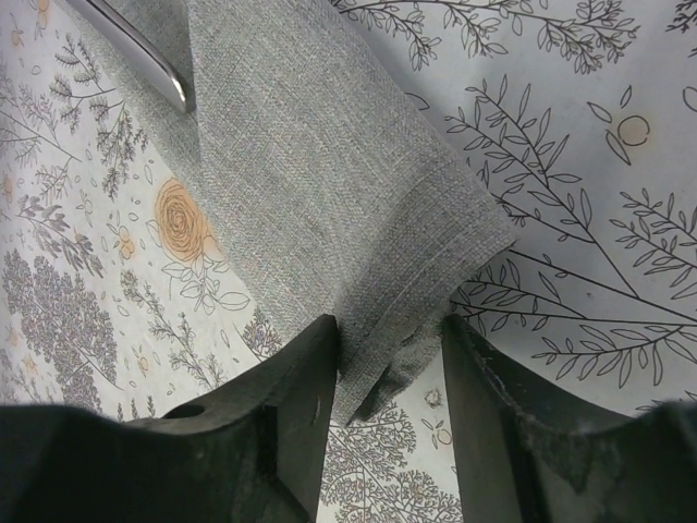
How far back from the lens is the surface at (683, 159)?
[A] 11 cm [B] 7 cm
A
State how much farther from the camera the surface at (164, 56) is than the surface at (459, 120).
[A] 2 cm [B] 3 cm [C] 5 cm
C
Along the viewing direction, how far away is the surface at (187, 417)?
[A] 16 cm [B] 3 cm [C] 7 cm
C
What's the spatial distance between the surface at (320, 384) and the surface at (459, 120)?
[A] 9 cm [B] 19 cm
A
